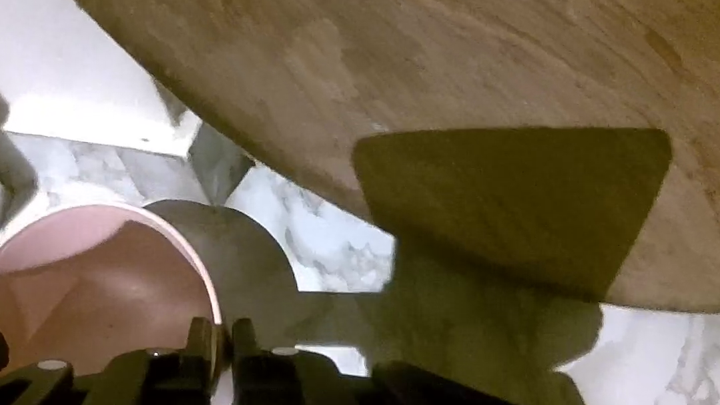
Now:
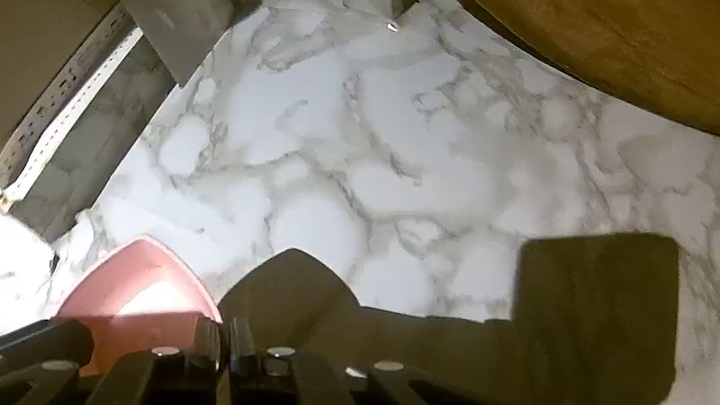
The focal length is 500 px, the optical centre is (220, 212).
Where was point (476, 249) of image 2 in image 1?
out of view
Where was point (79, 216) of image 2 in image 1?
out of view
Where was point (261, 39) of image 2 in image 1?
hidden
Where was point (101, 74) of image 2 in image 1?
out of view
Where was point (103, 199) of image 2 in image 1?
out of view
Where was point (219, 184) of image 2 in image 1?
out of view
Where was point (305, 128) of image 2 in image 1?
out of view
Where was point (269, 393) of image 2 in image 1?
on the gripper
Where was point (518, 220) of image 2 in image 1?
out of view
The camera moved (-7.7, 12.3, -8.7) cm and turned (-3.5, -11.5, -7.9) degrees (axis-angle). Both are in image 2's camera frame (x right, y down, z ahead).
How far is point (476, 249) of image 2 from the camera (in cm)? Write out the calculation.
Same point in image 1: out of view, so can't triangulate
Depth by eye: about 23.4 cm
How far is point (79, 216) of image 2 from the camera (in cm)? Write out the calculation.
Same point in image 1: out of view, so can't triangulate
Depth by eye: about 32.9 cm
